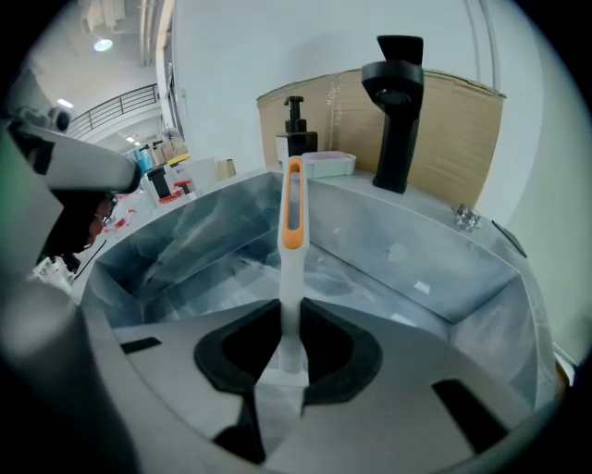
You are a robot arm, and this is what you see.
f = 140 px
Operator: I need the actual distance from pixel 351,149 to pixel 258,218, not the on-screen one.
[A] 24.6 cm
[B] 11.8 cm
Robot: A
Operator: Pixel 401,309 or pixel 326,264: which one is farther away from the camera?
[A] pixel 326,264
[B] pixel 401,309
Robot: A
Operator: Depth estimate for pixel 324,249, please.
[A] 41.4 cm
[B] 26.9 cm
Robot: B
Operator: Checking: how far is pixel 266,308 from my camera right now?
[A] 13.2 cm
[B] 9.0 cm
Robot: B
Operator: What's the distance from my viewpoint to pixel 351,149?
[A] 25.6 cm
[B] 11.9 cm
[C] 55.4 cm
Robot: A
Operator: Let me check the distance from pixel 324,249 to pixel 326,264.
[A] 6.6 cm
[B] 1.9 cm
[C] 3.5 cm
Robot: C
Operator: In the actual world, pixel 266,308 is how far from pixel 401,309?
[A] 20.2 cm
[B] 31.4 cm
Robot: A
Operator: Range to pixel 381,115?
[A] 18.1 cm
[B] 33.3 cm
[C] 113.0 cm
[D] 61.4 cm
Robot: A
